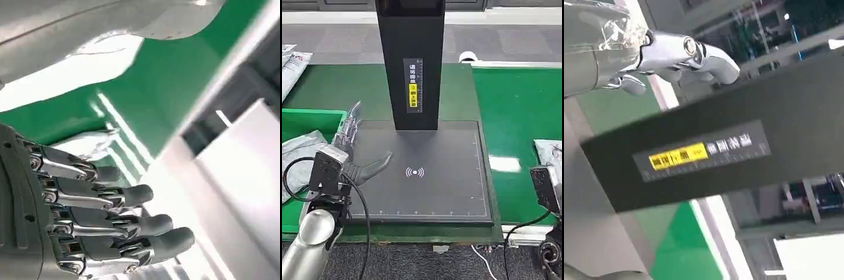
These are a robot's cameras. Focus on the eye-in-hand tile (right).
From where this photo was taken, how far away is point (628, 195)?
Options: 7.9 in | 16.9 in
16.9 in
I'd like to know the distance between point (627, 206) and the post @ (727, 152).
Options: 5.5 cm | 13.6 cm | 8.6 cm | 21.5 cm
21.5 cm
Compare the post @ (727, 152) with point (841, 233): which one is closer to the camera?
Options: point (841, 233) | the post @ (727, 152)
the post @ (727, 152)
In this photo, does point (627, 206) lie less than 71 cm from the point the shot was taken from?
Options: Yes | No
Yes
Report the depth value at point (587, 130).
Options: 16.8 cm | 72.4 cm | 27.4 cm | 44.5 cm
44.5 cm
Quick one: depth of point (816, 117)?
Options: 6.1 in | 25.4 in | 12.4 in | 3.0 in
12.4 in
